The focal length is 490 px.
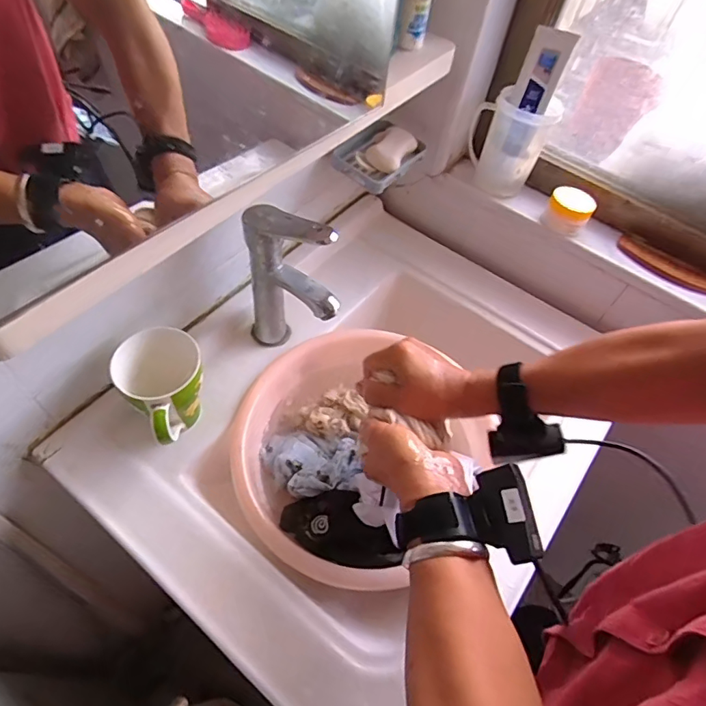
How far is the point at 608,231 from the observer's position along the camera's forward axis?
2.246 feet

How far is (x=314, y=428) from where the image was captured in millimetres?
643

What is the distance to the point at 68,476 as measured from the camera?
0.510 metres

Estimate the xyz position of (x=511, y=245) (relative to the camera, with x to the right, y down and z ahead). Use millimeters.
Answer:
(230, -157, 724)

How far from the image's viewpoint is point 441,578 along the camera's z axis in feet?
1.108

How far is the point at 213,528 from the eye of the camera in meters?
0.509

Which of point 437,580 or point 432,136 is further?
point 432,136

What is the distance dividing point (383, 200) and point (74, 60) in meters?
0.991

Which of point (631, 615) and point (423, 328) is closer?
point (631, 615)

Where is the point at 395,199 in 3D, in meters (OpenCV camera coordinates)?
(0.069, -0.252, 0.815)

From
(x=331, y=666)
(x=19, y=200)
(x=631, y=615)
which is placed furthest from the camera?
(x=19, y=200)

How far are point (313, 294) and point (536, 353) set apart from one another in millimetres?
324

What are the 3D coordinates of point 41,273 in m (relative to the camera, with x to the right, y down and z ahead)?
(-0.437, -0.111, 0.671)

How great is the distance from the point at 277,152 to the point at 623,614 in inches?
33.29

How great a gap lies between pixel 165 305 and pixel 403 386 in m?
0.317

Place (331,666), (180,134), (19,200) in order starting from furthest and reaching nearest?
(180,134), (19,200), (331,666)

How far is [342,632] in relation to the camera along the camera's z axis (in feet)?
1.554

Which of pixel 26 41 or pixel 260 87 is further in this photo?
pixel 260 87

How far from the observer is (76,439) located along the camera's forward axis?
529 millimetres

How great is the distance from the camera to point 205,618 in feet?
1.482

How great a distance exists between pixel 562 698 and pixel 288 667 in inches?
9.41

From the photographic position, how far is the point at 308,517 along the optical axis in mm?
533

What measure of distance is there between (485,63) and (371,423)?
1.761 feet
